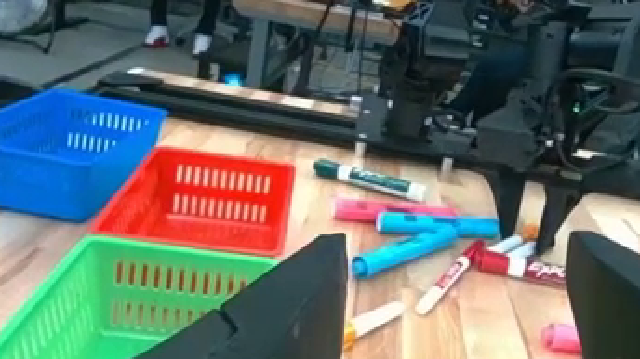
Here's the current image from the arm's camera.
Q1. Along the line the hand is pointing, how far ahead of the fingertips does the blue marker at [417, 246] lie, in mm? Roughly is fine. Format: JSON
A1. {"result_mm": 355}

Q2. Along the line the hand is pointing, how far ahead of the fingertips does the red basket at [203, 199] lie, in mm? Roughly is fine. Format: JSON
A2. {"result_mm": 363}

Q3. Quick one: lateral offset from the jaws to the red basket at [203, 199], in mm? Roughly is fine. Format: JSON Use signs: + is right.
A3. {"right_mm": -181}

